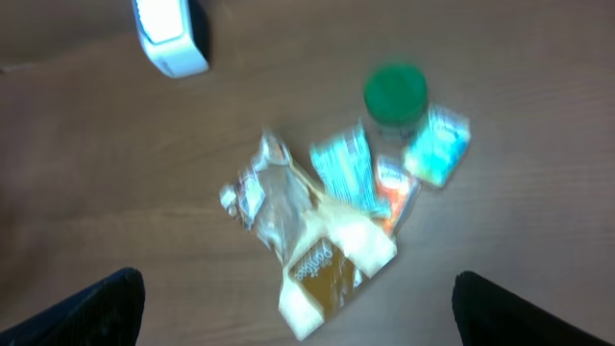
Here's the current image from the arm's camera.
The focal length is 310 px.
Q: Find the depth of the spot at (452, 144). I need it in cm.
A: 35.4 cm from the camera.
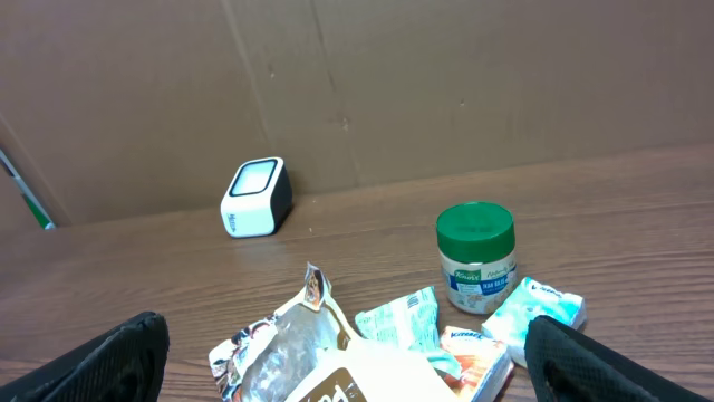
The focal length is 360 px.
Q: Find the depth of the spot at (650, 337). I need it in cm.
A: 27.2 cm from the camera.
